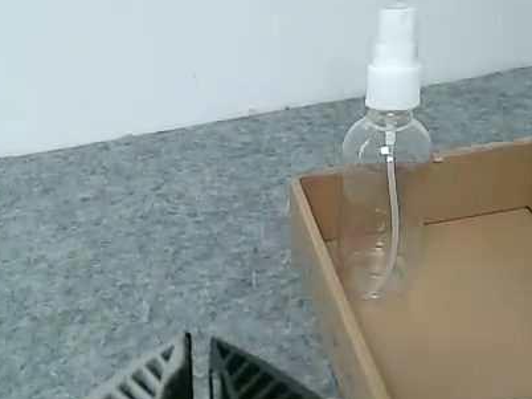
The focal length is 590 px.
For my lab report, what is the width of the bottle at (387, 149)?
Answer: 4.9cm.
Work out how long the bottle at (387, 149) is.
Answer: 17.8cm.
